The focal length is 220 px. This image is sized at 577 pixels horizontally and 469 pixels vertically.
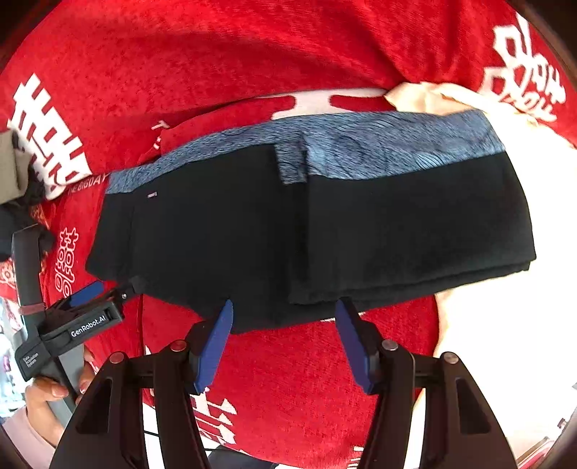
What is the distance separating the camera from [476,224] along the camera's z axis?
126 millimetres

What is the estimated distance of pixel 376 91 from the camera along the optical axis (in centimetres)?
20.5

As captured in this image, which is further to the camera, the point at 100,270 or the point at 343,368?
the point at 100,270

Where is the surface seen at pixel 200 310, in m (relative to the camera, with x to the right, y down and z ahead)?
(-0.081, 0.062, 0.190)

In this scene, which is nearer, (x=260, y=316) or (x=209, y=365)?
(x=209, y=365)

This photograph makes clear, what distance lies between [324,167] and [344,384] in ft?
0.604

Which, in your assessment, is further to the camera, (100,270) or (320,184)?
(100,270)

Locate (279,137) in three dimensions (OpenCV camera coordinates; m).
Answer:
(-0.008, -0.102, 0.196)

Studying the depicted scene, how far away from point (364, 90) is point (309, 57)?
8.5 cm

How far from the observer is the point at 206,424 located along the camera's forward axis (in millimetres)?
197

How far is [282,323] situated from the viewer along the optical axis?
0.161 m

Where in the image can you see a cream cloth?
[505,343]

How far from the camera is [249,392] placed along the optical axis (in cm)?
18.4

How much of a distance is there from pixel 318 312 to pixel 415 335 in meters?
0.089

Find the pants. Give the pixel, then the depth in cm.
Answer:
[234, 235], 19.0 cm

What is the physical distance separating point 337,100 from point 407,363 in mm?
264

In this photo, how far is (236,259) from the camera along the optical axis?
0.606 feet

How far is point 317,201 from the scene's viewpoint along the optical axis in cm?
16.0

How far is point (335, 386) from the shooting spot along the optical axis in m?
0.164
